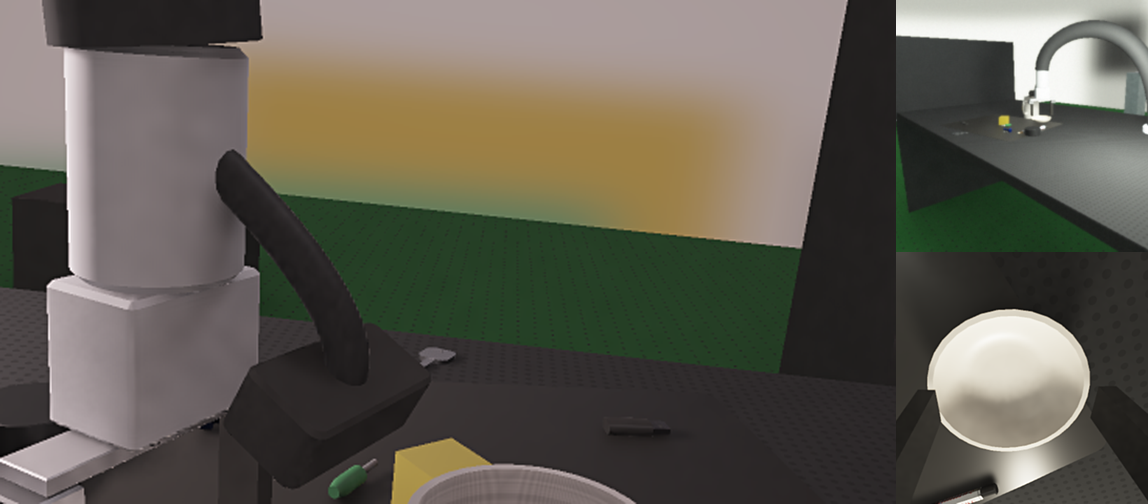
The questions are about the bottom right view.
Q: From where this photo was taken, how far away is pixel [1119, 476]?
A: 18.5 centimetres
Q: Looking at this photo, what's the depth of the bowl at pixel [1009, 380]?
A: 12.2 centimetres
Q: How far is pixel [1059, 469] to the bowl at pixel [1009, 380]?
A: 10.3 centimetres
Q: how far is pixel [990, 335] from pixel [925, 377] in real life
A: 5.3 centimetres
